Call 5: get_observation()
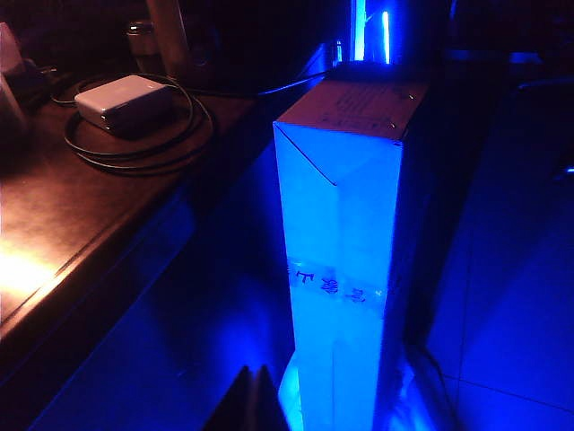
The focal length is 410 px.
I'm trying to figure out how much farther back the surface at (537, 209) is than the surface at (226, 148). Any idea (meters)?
1.062
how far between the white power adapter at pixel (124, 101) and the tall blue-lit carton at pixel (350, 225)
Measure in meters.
0.268
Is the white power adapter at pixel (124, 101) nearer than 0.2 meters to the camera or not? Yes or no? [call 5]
no
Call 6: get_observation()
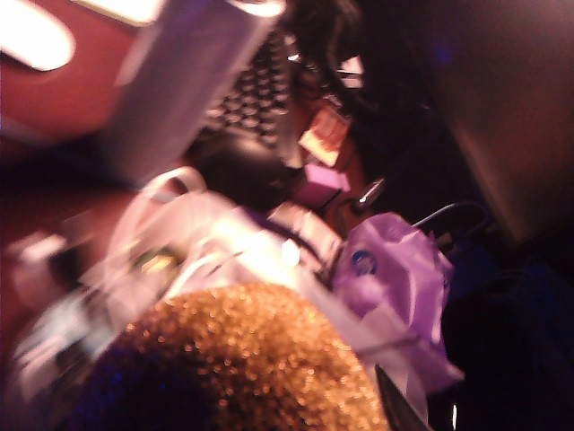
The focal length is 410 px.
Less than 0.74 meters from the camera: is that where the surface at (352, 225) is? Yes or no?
yes
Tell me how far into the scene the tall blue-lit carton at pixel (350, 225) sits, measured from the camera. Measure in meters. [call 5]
0.383
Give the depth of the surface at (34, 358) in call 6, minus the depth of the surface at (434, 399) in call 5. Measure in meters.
-0.742
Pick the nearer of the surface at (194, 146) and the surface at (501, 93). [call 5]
surface at (194, 146)
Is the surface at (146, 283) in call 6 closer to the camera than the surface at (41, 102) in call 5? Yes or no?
yes
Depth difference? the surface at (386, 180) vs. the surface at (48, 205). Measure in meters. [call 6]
0.277
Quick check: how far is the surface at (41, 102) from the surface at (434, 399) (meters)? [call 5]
0.925
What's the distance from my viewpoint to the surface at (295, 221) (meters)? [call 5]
0.413
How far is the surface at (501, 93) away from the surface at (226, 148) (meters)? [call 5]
2.328
